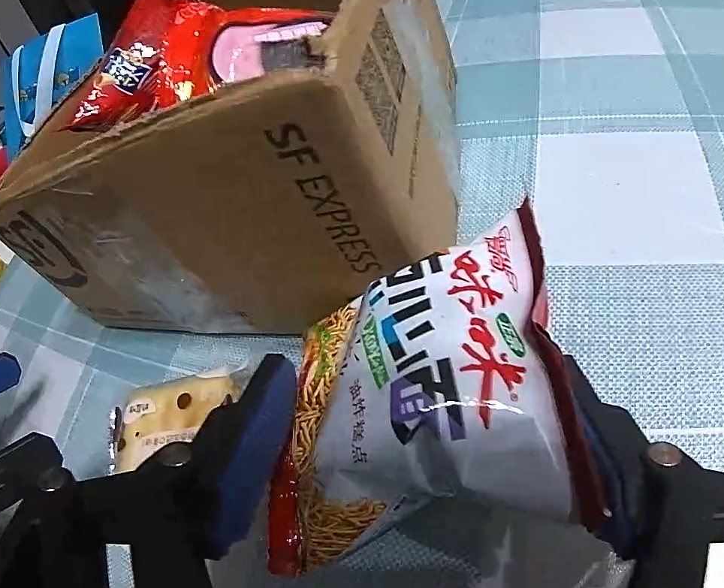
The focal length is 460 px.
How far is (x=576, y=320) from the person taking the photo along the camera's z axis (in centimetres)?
15.1

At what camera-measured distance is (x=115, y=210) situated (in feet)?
0.450

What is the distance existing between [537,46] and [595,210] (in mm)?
156

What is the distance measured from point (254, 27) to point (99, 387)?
0.680 ft

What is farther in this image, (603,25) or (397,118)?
(603,25)

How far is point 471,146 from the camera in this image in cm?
22.3

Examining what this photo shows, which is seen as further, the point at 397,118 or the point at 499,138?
the point at 499,138

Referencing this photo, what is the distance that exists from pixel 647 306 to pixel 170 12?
25.4 cm

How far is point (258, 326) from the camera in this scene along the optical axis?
189 millimetres

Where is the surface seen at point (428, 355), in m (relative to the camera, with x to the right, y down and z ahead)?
(0.014, 0.013, 0.097)

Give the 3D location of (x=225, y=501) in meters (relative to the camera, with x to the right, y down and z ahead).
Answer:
(-0.025, 0.037, 0.073)

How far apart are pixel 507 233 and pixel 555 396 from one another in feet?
0.163

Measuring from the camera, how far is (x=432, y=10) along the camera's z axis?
7.62 inches

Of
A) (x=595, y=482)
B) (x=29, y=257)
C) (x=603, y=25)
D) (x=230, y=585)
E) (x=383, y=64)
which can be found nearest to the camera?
(x=595, y=482)

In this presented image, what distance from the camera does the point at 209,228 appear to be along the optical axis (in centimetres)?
13.5

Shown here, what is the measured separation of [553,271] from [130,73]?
0.209 m

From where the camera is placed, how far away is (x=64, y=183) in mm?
130

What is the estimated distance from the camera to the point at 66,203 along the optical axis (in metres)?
0.140

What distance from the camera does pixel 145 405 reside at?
18.5cm

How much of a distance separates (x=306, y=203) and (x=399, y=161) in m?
0.027

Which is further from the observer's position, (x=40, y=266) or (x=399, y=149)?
(x=40, y=266)

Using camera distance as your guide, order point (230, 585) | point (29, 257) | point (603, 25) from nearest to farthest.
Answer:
point (230, 585), point (29, 257), point (603, 25)

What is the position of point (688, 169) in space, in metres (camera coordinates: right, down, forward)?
(0.145, -0.053, 0.163)
